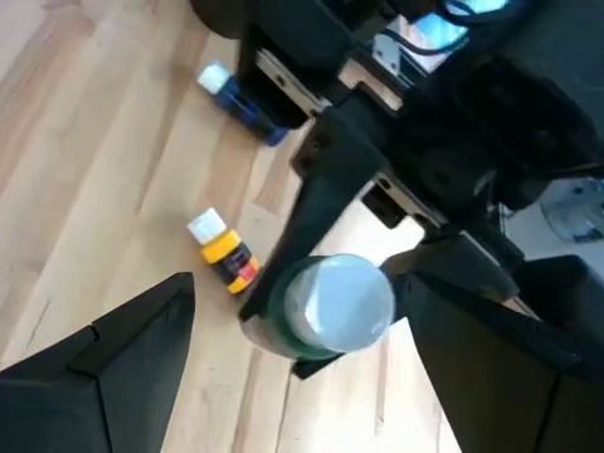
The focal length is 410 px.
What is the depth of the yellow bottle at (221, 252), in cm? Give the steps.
Physical size: about 3.3 cm
Opposite edges: (208, 262), (241, 238)
Apparent size = sqrt((241 - 208)^2 + (262 - 238)^2) = 41 px
Depth = focal length * physical size / apparent size = 410 * 3.3 / 41 = 33.0 cm
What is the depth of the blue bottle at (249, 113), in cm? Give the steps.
Physical size: about 9.9 cm
Opposite edges: (204, 70), (279, 143)
Apparent size = sqrt((279 - 204)^2 + (143 - 70)^2) = 105 px
Depth = focal length * physical size / apparent size = 410 * 9.9 / 105 = 38.7 cm
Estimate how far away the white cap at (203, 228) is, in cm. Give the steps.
Physical size: about 2.6 cm
Opposite edges: (193, 236), (220, 217)
Apparent size = sqrt((220 - 193)^2 + (236 - 217)^2) = 33 px
Depth = focal length * physical size / apparent size = 410 * 2.6 / 33 = 32.3 cm
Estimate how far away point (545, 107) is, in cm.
11.5
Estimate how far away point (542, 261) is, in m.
0.162
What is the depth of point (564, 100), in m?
0.106
